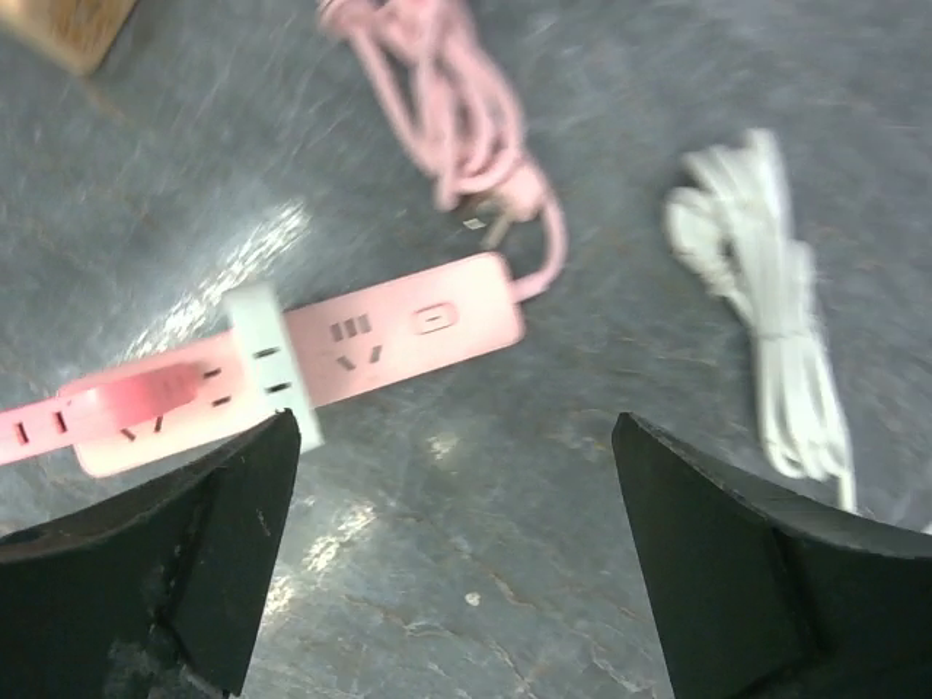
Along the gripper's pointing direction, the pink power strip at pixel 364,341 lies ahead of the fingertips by 0.086 meters.
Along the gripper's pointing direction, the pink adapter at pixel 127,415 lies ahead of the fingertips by 0.026 meters.
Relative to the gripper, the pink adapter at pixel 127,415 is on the left.
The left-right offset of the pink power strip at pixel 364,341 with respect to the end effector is 0.041 meters left.
